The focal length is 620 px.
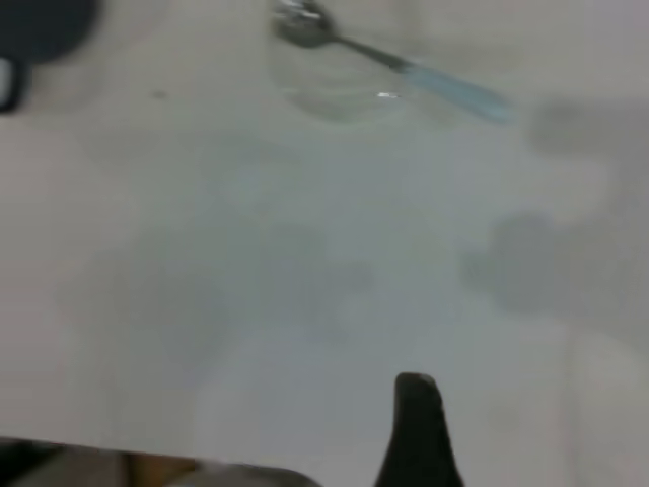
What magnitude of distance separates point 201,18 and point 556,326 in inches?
10.99

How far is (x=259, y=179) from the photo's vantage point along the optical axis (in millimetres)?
386

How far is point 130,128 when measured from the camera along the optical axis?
0.40m

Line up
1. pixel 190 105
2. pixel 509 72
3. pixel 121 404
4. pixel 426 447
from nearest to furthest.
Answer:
pixel 426 447 → pixel 509 72 → pixel 190 105 → pixel 121 404

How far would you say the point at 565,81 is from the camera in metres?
0.34

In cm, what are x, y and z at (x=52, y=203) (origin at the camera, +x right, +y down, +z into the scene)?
(-18.2, -3.1, 42.5)

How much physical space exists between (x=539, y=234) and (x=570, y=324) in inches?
2.08

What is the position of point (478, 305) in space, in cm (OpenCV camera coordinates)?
(9.3, 3.3, 36.0)

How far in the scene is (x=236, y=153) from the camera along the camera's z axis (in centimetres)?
38.7

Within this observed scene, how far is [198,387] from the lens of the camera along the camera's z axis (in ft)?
1.36

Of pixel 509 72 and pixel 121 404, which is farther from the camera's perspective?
pixel 121 404

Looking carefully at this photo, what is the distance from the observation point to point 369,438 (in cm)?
38.8

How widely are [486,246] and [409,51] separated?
0.12 meters

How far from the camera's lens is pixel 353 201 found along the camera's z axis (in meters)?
0.37

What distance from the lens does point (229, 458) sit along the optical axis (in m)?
0.42

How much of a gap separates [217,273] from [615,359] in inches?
9.47

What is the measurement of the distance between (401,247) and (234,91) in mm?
140

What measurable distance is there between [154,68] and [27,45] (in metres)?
0.07

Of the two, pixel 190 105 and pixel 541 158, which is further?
pixel 190 105

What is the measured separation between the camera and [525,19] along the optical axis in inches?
13.35

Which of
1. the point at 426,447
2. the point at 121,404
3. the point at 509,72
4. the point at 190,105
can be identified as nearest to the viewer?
the point at 426,447

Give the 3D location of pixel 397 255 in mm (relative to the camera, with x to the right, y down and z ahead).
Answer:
(47, 4, 370)

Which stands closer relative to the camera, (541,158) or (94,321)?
(541,158)
